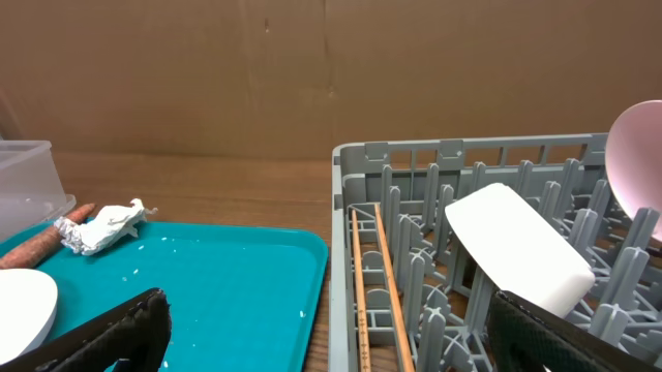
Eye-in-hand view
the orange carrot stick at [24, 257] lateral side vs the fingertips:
left
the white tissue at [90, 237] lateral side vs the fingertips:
left
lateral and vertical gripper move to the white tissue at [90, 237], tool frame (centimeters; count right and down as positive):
-28.1, 14.7
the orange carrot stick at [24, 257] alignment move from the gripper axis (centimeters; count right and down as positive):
-34.5, 16.0
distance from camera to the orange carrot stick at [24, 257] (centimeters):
37.6
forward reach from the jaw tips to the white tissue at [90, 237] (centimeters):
25.6
